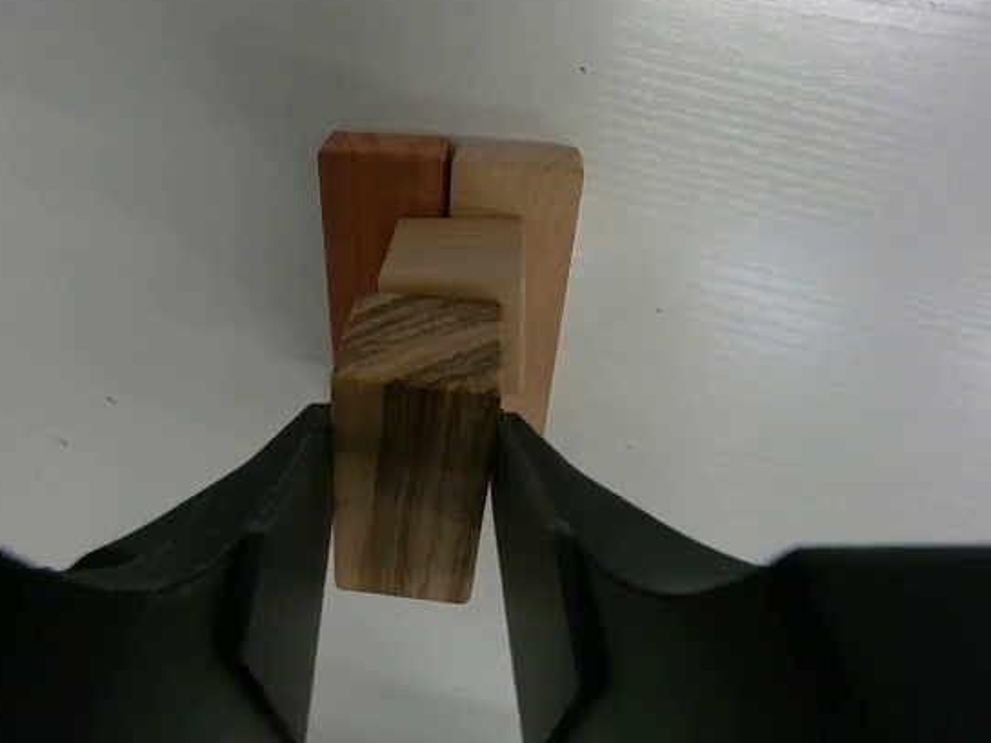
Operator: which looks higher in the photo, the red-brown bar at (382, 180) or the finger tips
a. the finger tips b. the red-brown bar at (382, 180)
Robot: b
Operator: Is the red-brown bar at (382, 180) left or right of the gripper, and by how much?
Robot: 6 millimetres to the left
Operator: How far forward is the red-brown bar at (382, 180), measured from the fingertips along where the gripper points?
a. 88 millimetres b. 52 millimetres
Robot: b
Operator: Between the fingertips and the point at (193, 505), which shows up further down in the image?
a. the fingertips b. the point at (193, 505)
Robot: b
